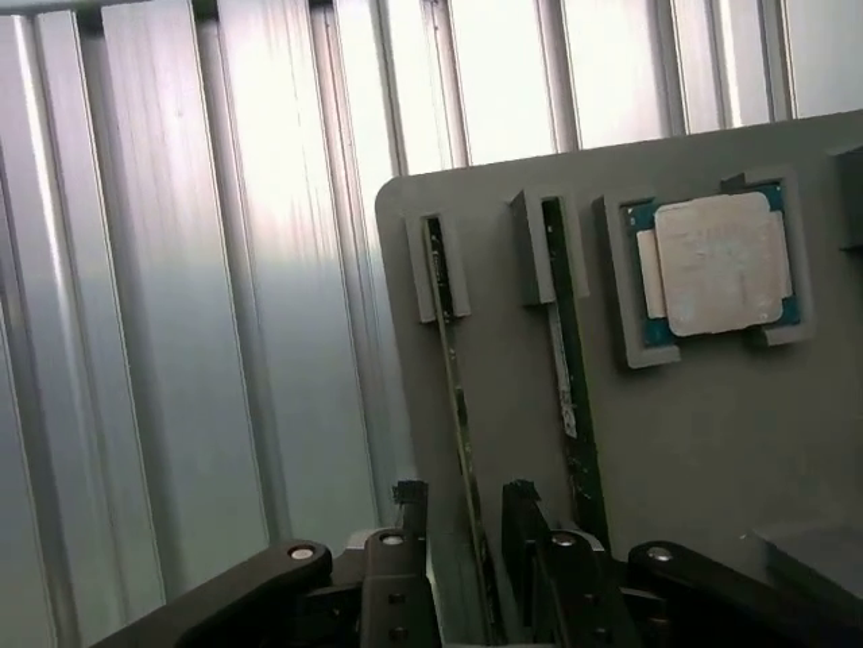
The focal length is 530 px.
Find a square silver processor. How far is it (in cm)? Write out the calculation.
Position in the image: (720, 243)
Endpoints: (714, 196), (733, 330)
Span in pixels = sqrt((733 - 714)**2 + (330 - 196)**2) = 135 px
Real span ~ 4.3 cm
Distance = focal length * real span / span in pixels = 530 * 4.3 / 135 = 16.9 cm
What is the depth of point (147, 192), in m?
0.186
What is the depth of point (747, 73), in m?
0.192
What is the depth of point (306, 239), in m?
0.188
